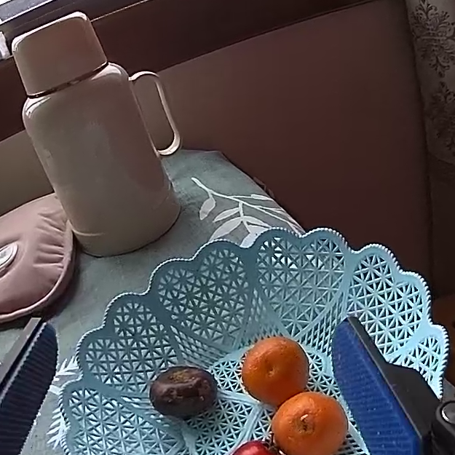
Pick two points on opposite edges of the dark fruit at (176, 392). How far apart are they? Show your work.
Real size ≈ 4.2 cm
Opposite edges: (148, 392), (218, 392)
Size in pixels = 218 - 148 = 70 px
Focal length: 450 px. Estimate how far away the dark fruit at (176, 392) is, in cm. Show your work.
Depth = focal length * real size / size in pixels = 450 * 4.2 / 70 = 27.0 cm
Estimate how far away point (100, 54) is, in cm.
41.8
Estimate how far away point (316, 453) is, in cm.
19.4
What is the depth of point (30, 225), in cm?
47.9
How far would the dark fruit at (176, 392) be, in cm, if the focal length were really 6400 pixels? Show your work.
Depth = focal length * real size / size in pixels = 6400 * 4.2 / 70 = 384.0 cm
